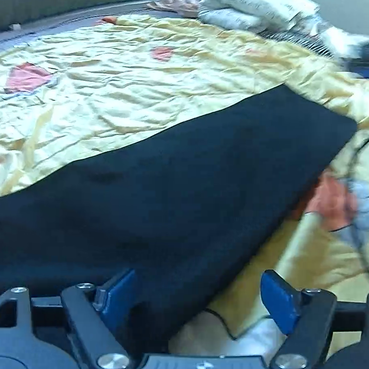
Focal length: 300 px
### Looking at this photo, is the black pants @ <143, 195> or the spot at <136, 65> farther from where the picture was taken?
spot at <136, 65>

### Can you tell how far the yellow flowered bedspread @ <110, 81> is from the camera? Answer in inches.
17.0

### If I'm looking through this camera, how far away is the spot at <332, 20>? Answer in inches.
61.1

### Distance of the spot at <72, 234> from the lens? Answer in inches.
8.2

